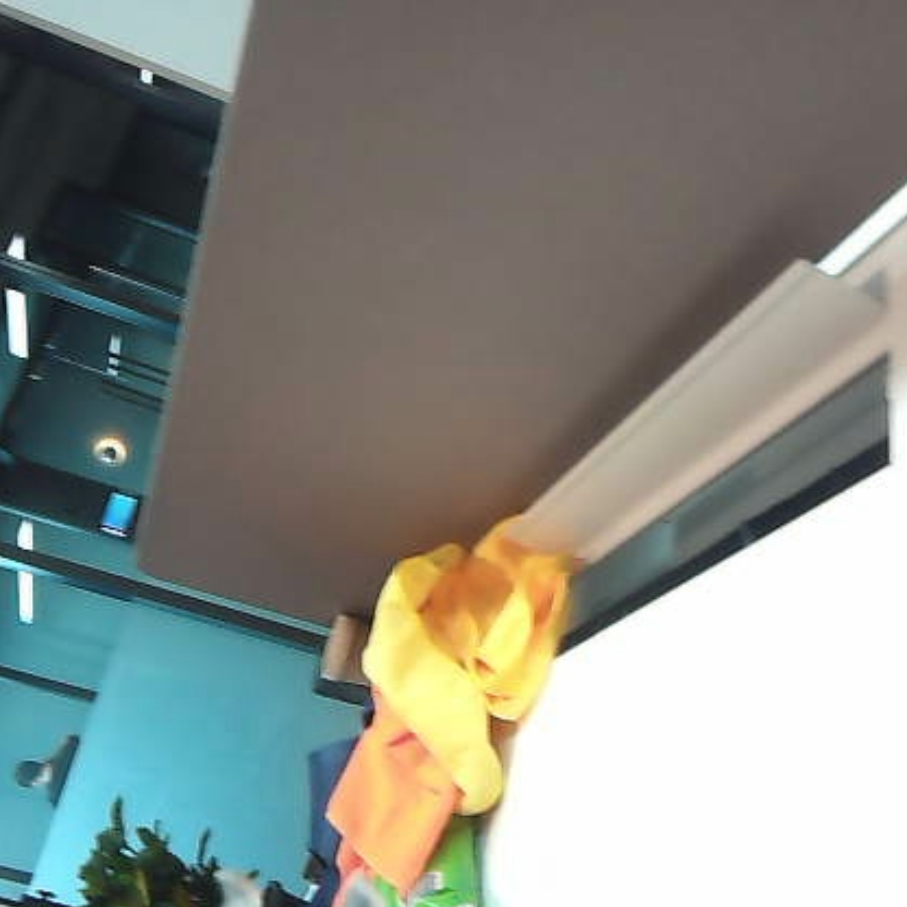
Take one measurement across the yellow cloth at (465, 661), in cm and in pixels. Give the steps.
Actual size ≈ 13.8 cm
Endpoints: (373, 625), (539, 690)
Apparent size = √((539 − 373)² + (690 − 625)²) = 178 px
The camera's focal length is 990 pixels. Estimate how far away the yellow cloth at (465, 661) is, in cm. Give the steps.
Distance = focal length × actual size / apparent size = 990 × 13.8 / 178 = 76.8 cm
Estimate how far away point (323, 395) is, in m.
0.706
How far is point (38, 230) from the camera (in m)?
4.860
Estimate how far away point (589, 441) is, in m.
0.698
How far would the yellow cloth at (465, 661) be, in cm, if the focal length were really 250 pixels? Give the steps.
Distance = focal length × actual size / apparent size = 250 × 13.8 / 178 = 19.4 cm
